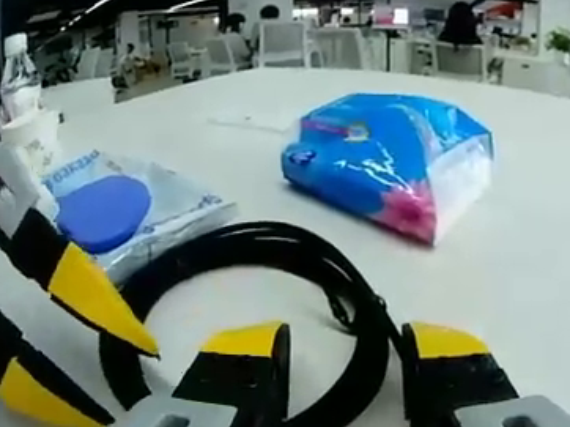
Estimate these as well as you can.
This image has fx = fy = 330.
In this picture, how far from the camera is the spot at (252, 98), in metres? Approximately 0.622 m.
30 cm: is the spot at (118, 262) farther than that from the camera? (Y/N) N
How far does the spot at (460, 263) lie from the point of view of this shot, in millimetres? 170 mm from the camera.
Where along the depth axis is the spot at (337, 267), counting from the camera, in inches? 6.4 in from the camera.
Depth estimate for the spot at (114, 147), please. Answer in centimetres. 42.4 cm from the camera.
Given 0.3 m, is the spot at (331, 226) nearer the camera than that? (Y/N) Y
